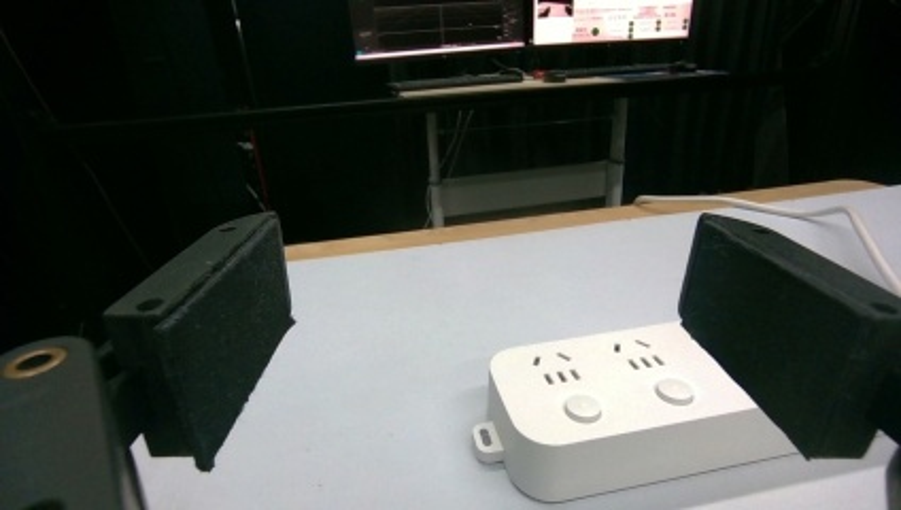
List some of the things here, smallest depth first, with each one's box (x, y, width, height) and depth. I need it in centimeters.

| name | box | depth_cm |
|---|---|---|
| white power strip | [472, 323, 325, 179] | 18.6 |
| desk | [132, 183, 769, 327] | 25.6 |
| white cable | [633, 196, 268, 99] | 32.4 |
| black keyboard | [552, 64, 120, 15] | 156.8 |
| black keyboard | [387, 74, 136, 20] | 158.4 |
| desk | [400, 72, 278, 155] | 200.2 |

